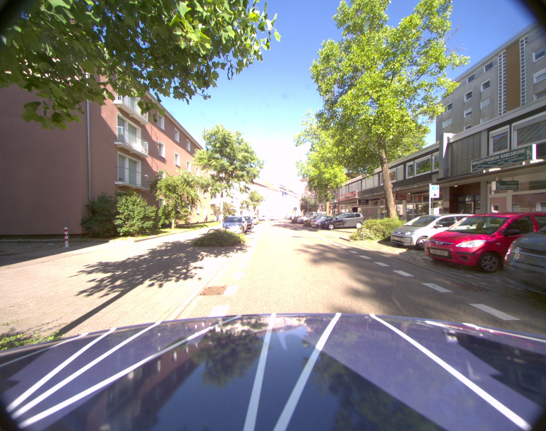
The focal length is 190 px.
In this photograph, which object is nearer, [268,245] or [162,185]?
[268,245]

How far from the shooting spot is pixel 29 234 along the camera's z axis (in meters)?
10.7

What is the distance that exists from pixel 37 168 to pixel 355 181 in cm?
3367

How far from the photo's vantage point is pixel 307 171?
23888mm

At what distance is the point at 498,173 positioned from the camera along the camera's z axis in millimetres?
9887

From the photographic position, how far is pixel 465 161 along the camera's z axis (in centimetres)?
1368

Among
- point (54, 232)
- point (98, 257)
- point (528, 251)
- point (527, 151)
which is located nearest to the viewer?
point (528, 251)

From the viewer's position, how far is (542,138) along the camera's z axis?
1007cm

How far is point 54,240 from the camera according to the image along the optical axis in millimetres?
10964

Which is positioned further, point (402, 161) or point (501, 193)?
point (402, 161)

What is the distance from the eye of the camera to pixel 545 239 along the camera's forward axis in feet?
11.8

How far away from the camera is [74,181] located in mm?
10770

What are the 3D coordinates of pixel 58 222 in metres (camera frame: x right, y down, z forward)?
(-12.14, 0.29, 10.80)

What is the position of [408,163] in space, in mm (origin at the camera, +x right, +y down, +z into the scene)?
(13516, -5440, 19325)

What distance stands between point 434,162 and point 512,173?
24.1 ft

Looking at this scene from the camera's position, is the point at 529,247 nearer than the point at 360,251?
Yes

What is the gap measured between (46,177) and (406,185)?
27.6 metres

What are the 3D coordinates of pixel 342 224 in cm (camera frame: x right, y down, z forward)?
(695, 69, 1952)

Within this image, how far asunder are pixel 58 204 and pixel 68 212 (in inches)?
28.2

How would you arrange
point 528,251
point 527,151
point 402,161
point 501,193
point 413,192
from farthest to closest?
point 402,161, point 413,192, point 501,193, point 527,151, point 528,251

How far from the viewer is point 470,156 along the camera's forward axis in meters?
13.3

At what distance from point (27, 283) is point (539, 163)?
19355 mm

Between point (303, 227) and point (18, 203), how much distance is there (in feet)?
74.5
